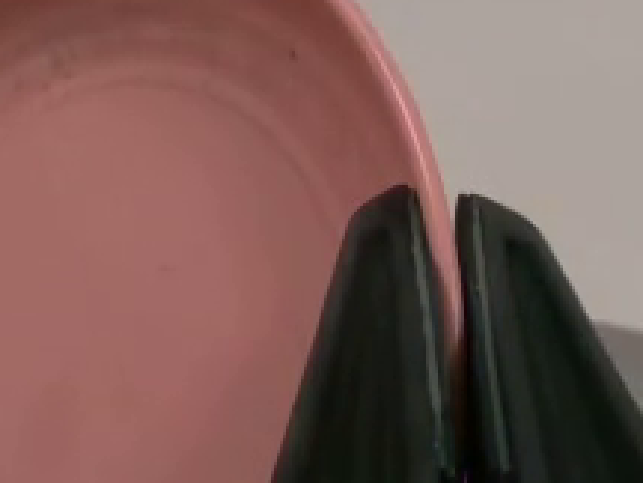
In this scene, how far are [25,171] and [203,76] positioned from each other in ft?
0.158

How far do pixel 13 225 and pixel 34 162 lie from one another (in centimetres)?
1.3

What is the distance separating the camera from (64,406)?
182 mm

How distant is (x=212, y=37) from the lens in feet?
0.571

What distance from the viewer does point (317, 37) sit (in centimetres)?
15.2

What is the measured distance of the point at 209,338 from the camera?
0.166 meters

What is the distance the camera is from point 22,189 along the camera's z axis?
19.9cm

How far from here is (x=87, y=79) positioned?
0.631 feet

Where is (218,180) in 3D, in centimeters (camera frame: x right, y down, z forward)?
(-1.8, -1.1, 17.2)

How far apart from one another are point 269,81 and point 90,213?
0.048 meters

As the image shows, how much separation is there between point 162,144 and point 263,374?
0.165ft

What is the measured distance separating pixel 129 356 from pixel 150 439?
0.053 feet

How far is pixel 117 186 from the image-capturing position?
0.609 feet

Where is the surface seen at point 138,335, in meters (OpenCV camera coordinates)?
(-0.033, 0.017, 0.176)

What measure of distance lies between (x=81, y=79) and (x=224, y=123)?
3.8 cm

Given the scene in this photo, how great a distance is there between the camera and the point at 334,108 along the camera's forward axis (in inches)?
6.01

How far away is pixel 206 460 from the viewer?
16.0 cm

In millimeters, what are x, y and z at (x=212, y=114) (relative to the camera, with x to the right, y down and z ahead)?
(-19, -23, 175)
